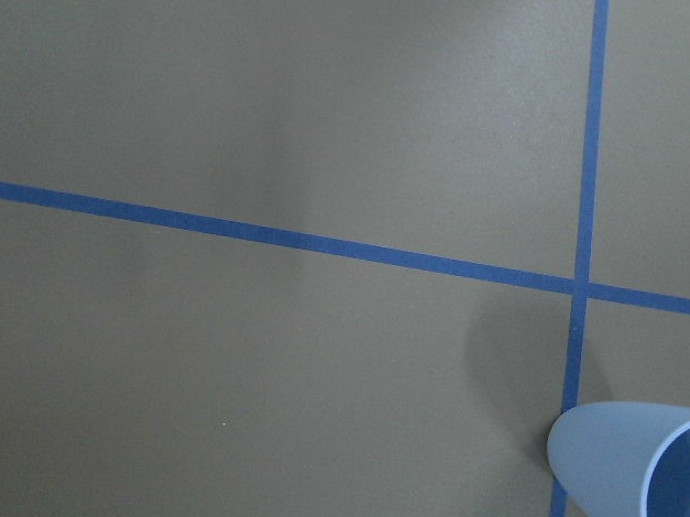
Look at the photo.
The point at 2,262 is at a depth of 298 mm.
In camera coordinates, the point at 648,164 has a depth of 342 mm.
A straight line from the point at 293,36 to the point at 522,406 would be 275 mm long.
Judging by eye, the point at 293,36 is 329 mm from the camera.
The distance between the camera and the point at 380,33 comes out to 335 mm.
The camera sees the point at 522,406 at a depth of 316 mm.
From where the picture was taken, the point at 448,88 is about 335 mm away.
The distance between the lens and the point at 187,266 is 307 mm.
